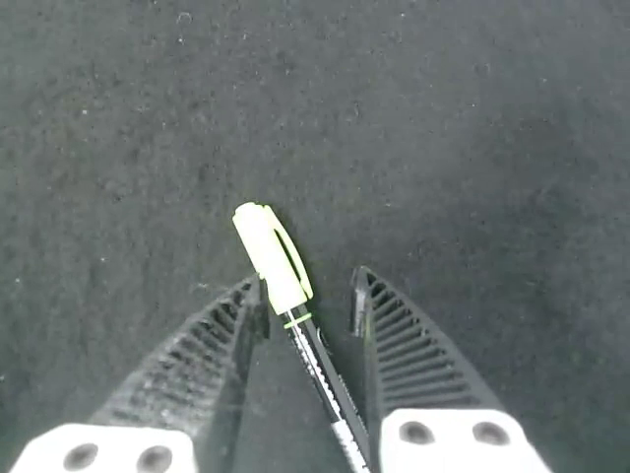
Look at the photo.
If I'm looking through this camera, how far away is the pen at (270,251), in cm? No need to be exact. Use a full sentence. In this image, the depth of the pen at (270,251) is roughly 16 cm.
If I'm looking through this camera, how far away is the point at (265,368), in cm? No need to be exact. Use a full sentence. In this image, the depth of the point at (265,368) is roughly 16 cm.
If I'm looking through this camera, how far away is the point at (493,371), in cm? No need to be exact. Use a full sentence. In this image, the depth of the point at (493,371) is roughly 16 cm.
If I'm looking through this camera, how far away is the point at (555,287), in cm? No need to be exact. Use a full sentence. In this image, the depth of the point at (555,287) is roughly 17 cm.
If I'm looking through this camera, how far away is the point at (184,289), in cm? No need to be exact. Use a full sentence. In this image, the depth of the point at (184,289) is roughly 16 cm.
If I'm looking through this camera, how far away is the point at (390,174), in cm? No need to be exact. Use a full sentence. In this image, the depth of the point at (390,174) is roughly 17 cm.
